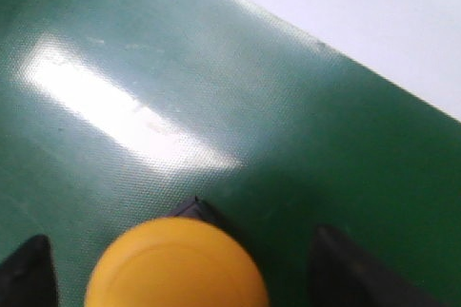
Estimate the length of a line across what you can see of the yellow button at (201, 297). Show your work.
True size: about 3.6 cm
Edges: (86, 297), (267, 297)
Size in the image = 267 - 86 = 181 px
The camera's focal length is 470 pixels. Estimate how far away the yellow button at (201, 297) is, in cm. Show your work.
Depth = focal length * true size / size in the image = 470 * 3.6 / 181 = 9.3 cm
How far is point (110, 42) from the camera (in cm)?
17.6
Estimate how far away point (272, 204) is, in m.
0.165
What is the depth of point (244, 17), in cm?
17.2
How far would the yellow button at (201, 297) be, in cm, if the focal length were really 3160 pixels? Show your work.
Depth = focal length * true size / size in the image = 3160 * 3.6 / 181 = 62.9 cm
